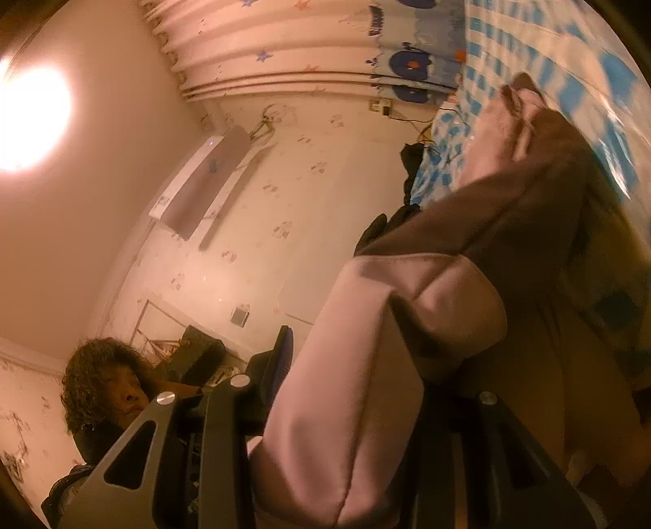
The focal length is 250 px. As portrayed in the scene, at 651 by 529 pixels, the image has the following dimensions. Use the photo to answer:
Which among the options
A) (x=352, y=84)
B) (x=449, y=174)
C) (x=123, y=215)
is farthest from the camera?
(x=123, y=215)

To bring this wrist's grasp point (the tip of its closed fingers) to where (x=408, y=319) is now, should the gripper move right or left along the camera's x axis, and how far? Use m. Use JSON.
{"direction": "right", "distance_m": 0.030}

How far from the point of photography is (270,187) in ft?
5.152

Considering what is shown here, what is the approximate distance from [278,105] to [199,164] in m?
0.779

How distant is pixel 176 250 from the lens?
4.792 ft

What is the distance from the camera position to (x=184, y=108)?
1539 mm

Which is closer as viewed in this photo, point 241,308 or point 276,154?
point 241,308

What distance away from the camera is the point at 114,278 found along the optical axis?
4.510 ft

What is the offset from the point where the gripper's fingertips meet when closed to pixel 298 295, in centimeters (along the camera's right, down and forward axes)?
(-14.8, 7.9, 111.6)

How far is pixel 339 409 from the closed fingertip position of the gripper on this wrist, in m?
0.067

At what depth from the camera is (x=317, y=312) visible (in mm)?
1201

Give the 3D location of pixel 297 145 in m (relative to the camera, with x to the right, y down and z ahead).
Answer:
(-0.236, -0.969, 1.722)

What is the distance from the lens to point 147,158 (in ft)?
4.657

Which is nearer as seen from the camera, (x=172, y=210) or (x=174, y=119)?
(x=172, y=210)

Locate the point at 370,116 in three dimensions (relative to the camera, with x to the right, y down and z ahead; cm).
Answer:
(28.8, -106.5, 145.0)

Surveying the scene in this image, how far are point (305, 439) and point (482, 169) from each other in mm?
368

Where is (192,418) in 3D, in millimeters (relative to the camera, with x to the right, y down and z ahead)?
(-46, 49, 65)

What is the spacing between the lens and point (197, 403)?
0.074m

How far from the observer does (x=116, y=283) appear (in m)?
1.388

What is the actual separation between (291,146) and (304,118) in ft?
0.849

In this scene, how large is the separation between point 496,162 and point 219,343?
1246 millimetres

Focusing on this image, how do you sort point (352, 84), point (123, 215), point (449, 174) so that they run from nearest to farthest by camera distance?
point (449, 174) → point (352, 84) → point (123, 215)

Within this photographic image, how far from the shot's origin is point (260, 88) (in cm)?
131.9

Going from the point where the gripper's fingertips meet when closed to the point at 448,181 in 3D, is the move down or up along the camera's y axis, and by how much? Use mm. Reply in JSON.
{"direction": "up", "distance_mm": 411}

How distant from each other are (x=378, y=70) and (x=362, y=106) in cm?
41.0

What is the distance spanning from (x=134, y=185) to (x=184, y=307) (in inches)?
42.31
